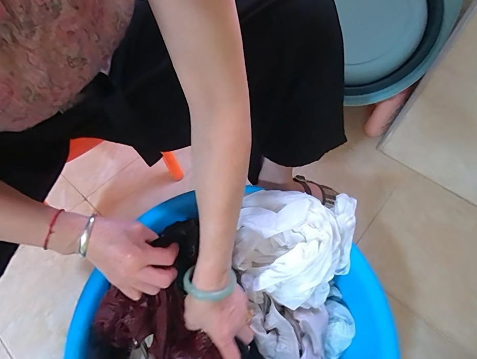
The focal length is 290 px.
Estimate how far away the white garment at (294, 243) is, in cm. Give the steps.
Endpoints: (233, 249), (350, 249)
Physical size ≈ 19.6 cm
Size in the image = 350 - 233 = 117 px
Distance = focal length * physical size / size in the image = 290 * 19.6 / 117 = 48.6 cm
